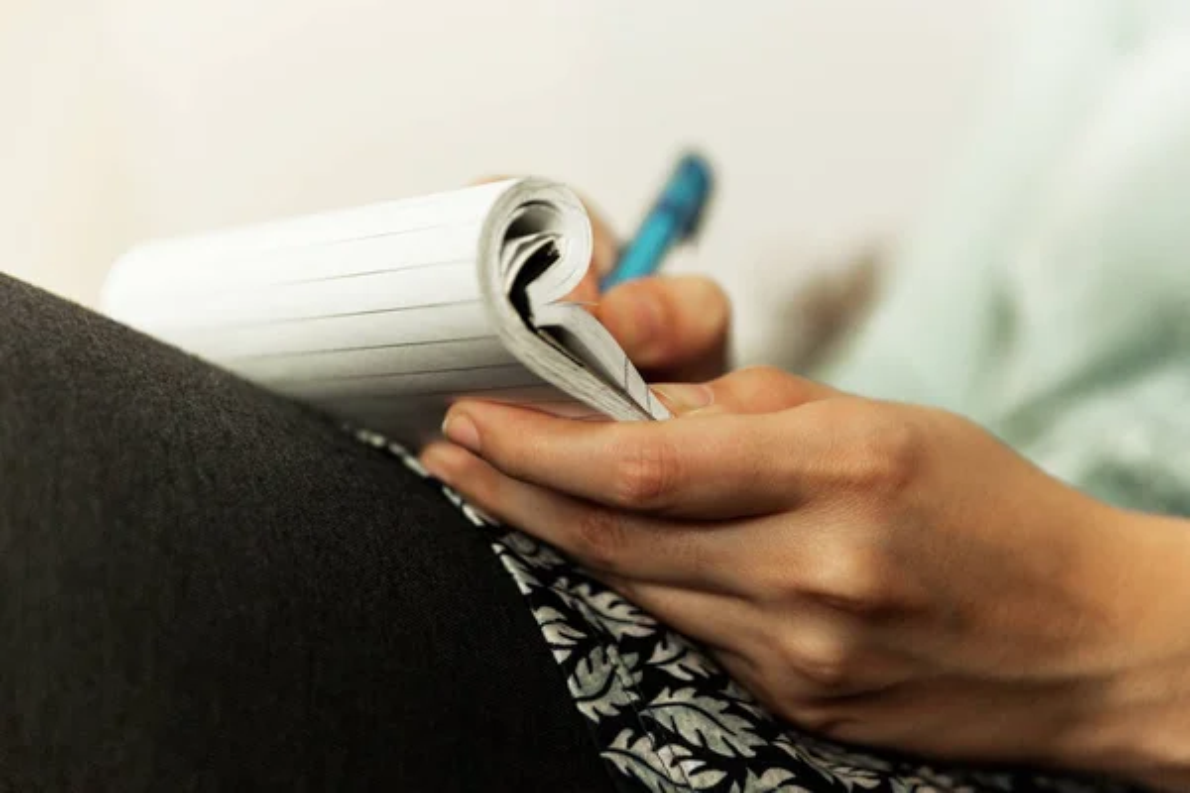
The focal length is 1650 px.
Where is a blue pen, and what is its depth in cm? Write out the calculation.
Pixel: (665, 223)
Edge pixels: (609, 288), (709, 163)
Size in pixels = sqrt((709 - 609)^2 + (288 - 163)^2) = 160 px
Real size: about 4.5 cm
Depth = focal length * real size / size in pixels = 1650 * 4.5 / 160 = 46.4 cm
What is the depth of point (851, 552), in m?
0.274
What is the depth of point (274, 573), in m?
0.255
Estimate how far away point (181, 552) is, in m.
0.248
